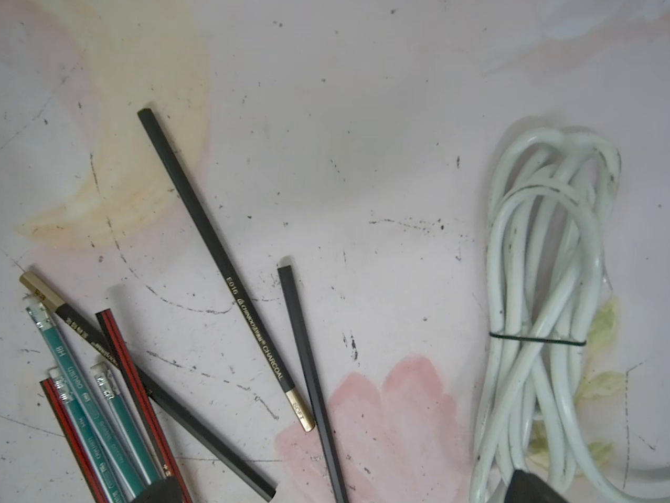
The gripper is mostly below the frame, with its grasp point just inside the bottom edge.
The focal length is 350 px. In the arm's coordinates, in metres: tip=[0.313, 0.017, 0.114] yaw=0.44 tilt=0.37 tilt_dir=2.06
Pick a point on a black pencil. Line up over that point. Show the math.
Black pencil: pixel (59, 307)
Where the gripper would land: (345, 375)
Error right in the image ~ -0.155 m
Error up in the image ~ 0.035 m
Image right, in the arm's axes = (cos(yaw), sin(yaw)) = (cos(0.44), sin(0.44)) = (0.905, 0.426)
Image up, in the arm's axes = (-sin(yaw), cos(yaw)) = (-0.426, 0.905)
Move = error right * image right + error up * image up = -0.155 * (0.905, 0.426) + 0.035 * (-0.426, 0.905) = (-0.155, -0.034) m
New position = tip + move = (0.313, 0.017) + (-0.155, -0.034) = (0.158, -0.017) m
Length of the move = sqrt((-0.155)**2 + (-0.034)**2) = 0.159 m
Lined up to begin with (within 0.02 m)? 0.159 >= 0.02, so no
